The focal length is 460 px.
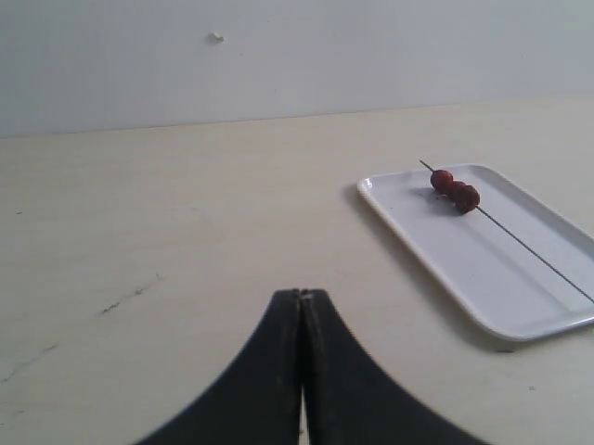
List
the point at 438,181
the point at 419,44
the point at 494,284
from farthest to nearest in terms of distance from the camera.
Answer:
the point at 419,44
the point at 438,181
the point at 494,284

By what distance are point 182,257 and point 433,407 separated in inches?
9.37

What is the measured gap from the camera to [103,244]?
0.425 meters

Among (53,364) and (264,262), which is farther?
(264,262)

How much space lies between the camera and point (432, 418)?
6.4 cm

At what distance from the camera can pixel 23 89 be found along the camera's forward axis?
0.592m

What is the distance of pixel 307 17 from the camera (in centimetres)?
64.4

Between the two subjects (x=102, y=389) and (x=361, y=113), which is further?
(x=361, y=113)

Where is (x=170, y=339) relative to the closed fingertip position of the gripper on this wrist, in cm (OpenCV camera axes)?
(-9.2, 6.8, 21.2)

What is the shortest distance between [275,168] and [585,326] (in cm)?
35.7

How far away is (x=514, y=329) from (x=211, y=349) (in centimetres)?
23.1

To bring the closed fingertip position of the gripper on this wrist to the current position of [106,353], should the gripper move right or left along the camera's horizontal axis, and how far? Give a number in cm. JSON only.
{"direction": "left", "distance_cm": 13.3}

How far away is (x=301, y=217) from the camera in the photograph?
1.564 ft

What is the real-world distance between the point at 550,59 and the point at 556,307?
58.4 cm

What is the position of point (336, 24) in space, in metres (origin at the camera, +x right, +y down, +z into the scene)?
(0.059, -0.256, 0.661)

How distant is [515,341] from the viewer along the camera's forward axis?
0.347m

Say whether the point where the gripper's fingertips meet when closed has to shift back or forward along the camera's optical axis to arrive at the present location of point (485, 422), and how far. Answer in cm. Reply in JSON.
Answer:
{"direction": "forward", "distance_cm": 16.9}

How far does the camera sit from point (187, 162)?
1.881 ft

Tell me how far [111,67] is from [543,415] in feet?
1.964

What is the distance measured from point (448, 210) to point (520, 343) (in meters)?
0.181

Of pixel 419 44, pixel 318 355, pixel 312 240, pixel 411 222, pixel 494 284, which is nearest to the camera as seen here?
pixel 318 355

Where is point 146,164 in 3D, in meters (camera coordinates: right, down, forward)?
(-0.183, -0.046, 0.563)

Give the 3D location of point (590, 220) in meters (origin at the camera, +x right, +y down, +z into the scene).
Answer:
(0.319, 0.020, 0.498)

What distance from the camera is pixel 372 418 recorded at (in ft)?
0.211

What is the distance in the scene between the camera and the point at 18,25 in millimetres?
551

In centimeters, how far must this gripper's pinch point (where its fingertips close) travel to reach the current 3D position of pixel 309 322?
2.4
